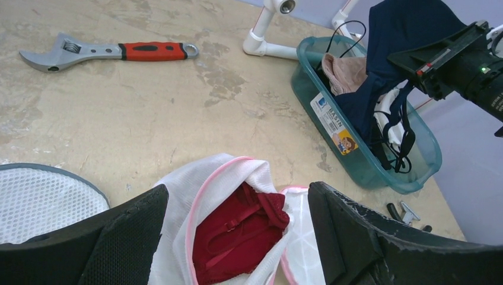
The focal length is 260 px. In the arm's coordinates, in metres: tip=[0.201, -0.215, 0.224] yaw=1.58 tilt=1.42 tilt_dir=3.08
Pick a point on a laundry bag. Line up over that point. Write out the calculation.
Laundry bag: pixel (231, 170)
Where the gripper would land: (190, 235)
Error right in the picture: about 0.039 m
Error up in the picture: about 0.080 m
Picture right, in the arm's axes = (cos(yaw), sin(yaw)) = (cos(1.58), sin(1.58)) = (-0.009, 1.000)
Picture up, in the arm's axes = (-sin(yaw), cos(yaw)) = (-1.000, -0.009)
Move = error right * picture right + error up * picture up = 0.039 * (-0.009, 1.000) + 0.080 * (-1.000, -0.009) = (-0.080, 0.038) m
Target = tip + move = (0.201, -0.215) + (-0.080, 0.038) = (0.121, -0.177) m
Distance to move = sqrt((-0.080)^2 + 0.038^2) = 0.089 m
Lined up already (within 0.02 m)? 0.089 >= 0.02, so no
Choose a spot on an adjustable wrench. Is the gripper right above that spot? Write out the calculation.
Adjustable wrench: pixel (72, 51)
Where the gripper would land: (190, 235)
Error right in the picture: about -0.191 m
Error up in the picture: about 0.250 m
Picture right, in the arm's axes = (cos(yaw), sin(yaw)) = (cos(1.58), sin(1.58)) = (-0.009, 1.000)
Picture up, in the arm's axes = (-sin(yaw), cos(yaw)) = (-1.000, -0.009)
Move = error right * picture right + error up * picture up = -0.191 * (-0.009, 1.000) + 0.250 * (-1.000, -0.009) = (-0.248, -0.193) m
Target = tip + move = (0.201, -0.215) + (-0.248, -0.193) = (-0.047, -0.408) m
Distance to move = sqrt((-0.248)^2 + (-0.193)^2) = 0.314 m
Lined up (within 0.02 m)? 0.314 >= 0.02, so no
